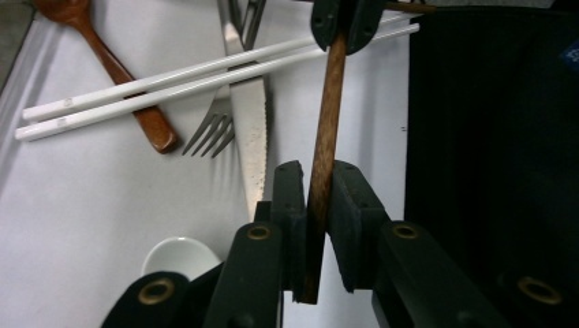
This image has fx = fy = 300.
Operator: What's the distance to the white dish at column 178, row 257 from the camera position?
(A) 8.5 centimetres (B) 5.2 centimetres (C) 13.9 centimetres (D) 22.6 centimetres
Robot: (C) 13.9 centimetres
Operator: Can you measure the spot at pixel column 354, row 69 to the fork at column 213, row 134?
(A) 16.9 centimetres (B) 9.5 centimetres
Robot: (B) 9.5 centimetres
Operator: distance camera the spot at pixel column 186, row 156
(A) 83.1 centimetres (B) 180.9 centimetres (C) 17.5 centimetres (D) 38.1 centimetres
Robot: (C) 17.5 centimetres
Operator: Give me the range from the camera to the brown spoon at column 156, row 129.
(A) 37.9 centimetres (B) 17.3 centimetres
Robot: (B) 17.3 centimetres
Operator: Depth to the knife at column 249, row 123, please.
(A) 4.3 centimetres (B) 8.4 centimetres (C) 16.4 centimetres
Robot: (C) 16.4 centimetres
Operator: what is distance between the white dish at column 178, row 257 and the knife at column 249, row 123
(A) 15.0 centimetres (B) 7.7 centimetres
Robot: (B) 7.7 centimetres
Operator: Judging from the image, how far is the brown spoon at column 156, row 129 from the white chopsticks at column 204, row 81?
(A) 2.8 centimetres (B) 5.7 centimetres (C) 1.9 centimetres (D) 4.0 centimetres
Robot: (D) 4.0 centimetres
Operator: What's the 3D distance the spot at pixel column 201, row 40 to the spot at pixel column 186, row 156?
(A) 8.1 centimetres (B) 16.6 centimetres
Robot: (A) 8.1 centimetres
